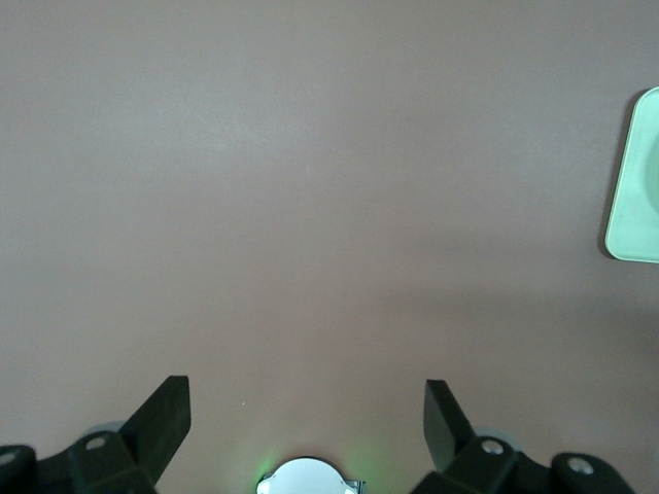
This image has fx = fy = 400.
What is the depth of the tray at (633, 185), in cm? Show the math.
Physical span ~ 22.5 cm
Opposite edges: (631, 117), (631, 260)
Span in the image = 260 - 117 = 143 px
Depth = focal length * physical span / span in the image = 400 * 22.5 / 143 = 62.9 cm
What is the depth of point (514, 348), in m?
0.684
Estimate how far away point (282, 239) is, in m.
0.664
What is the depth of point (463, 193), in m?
0.640
